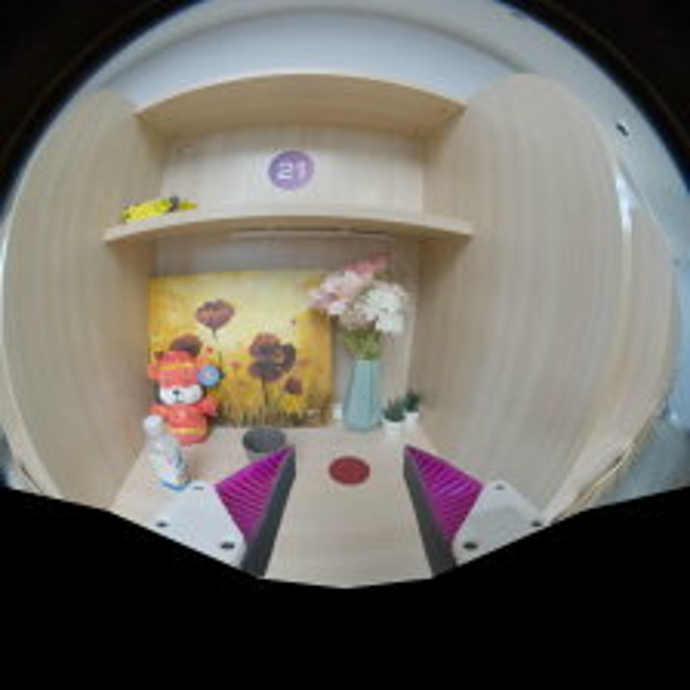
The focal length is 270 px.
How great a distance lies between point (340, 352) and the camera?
2.425 feet

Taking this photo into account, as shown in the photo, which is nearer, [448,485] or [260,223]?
[448,485]

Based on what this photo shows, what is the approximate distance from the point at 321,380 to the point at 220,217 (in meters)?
0.447

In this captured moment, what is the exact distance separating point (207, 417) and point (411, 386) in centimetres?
58.2

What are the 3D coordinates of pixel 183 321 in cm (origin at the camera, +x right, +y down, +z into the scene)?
(-41.7, -5.7, 59.9)

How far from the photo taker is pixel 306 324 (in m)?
0.651

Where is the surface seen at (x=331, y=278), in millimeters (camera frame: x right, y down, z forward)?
(-33, -145, 584)

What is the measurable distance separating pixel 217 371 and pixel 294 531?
403 millimetres

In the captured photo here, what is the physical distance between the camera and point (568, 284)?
24.4cm

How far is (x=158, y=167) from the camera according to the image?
467 mm

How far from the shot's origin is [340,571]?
303 mm

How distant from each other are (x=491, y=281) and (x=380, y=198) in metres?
0.388

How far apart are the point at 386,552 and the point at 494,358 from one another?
37.7cm

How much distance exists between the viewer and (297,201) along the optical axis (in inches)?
23.94

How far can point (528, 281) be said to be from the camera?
0.319m

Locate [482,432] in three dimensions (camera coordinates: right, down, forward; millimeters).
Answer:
(252, 164, 434)

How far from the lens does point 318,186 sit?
1.976ft

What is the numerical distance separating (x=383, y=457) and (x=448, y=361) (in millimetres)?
267

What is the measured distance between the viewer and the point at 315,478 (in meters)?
0.514

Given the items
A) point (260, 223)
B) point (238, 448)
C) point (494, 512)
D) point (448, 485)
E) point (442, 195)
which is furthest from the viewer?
point (238, 448)

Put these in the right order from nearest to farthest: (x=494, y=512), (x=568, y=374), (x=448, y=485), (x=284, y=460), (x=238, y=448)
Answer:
(x=494, y=512), (x=448, y=485), (x=284, y=460), (x=568, y=374), (x=238, y=448)

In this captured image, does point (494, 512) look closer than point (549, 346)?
Yes

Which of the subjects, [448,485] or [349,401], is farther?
[349,401]
